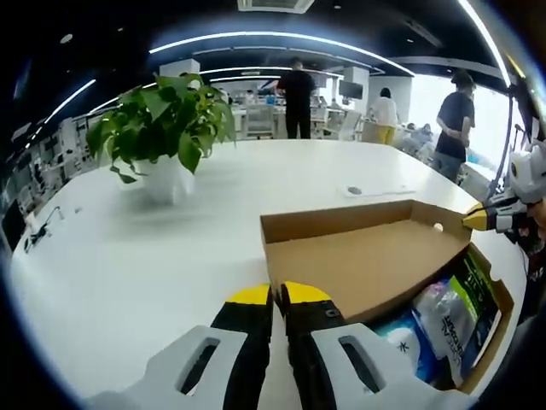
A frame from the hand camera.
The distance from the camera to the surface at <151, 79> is 348 cm.
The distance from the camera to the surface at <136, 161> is 27 cm.
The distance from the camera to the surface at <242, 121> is 290 cm.
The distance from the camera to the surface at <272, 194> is 43 cm.
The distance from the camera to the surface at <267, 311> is 8 cm.
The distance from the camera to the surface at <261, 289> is 10 cm.
